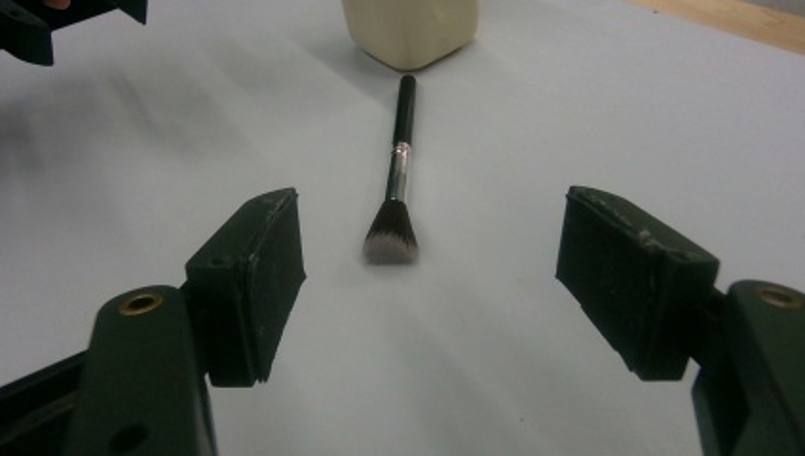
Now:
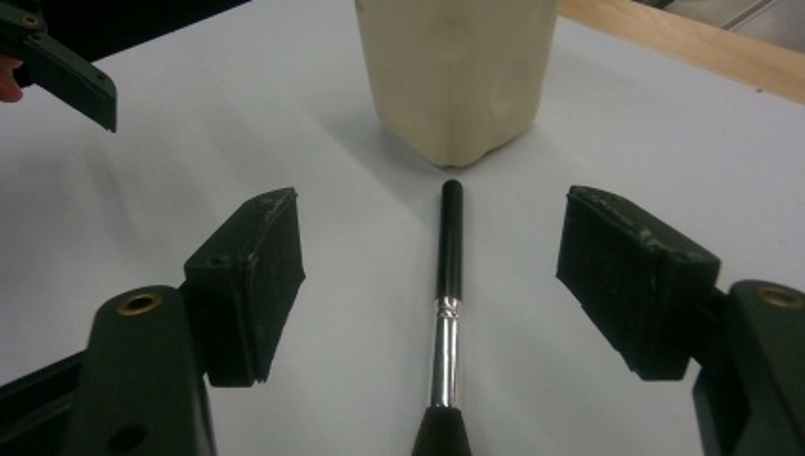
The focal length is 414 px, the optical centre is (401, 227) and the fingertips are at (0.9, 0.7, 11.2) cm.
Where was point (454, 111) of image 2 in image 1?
[405, 14]
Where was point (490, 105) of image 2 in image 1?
[434, 10]
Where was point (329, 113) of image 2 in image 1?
[312, 40]
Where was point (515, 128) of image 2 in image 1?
[458, 38]
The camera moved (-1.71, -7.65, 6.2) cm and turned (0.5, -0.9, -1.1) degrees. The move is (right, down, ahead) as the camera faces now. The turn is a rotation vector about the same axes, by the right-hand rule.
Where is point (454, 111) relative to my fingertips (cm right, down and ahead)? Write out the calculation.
Same point in image 1: (405, 14)
Lens distortion: small
Without the rotation = (405, 14) rotated by (-0.5, 0.9, 1.1) degrees = (416, 19)
Parallax in y = 19 - 111 = -92 px
Pixels from centre = 19 - 227 = -208 px
Depth = (focal length × move down - pixels from centre × move ahead) / parallax = (414 × (-7.65) - (-208) × 6.2) / (-92) = (-3167.1 - (-1289.6)) / (-92) = -1877.5 / (-92) = 20.4 cm
Right of the camera = (x - centre x) × depth / focal length = (454 - 401) × 20.4 / 414 = 2.6 cm
Down from the camera = (y - centre y) × depth / focal length = (111 - 227) × 20.4 / 414 = -5.7 cm
From the fingertips = (right, down, depth) - fingertips = (2.6, -5.7, 20.4) - (0.9, 0.7, 11.2) = (1.7, -6.4, 9.2) cm
Would the fingertips close on that exact spot? no
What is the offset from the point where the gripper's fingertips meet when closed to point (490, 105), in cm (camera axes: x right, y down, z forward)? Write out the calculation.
Same point in image 1: (434, 10)
Lens distortion: small
Without the rotation = (434, 10) rotated by (-0.5, 0.9, 1.1) degrees = (445, 15)
Parallax in y = 15 - 105 = -90 px
Pixels from centre = 15 - 227 = -212 px
Depth = (focal length × move down - pixels from centre × move ahead) / parallax = (414 × (-7.65) - (-212) × 6.2) / (-90) = (-3167.1 - (-1314.4)) / (-90) = -1852.7 / (-90) = 20.6 cm
Right of the camera = (x - centre x) × depth / focal length = (490 - 401) × 20.6 / 414 = 4.4 cm
Down from the camera = (y - centre y) × depth / focal length = (105 - 227) × 20.6 / 414 = -6.1 cm
From the fingertips = (right, down, depth) - fingertips = (4.4, -6.1, 20.6) - (0.9, 0.7, 11.2) = (3.5, -6.8, 9.4) cm
Would the fingertips close on that exact spot? no
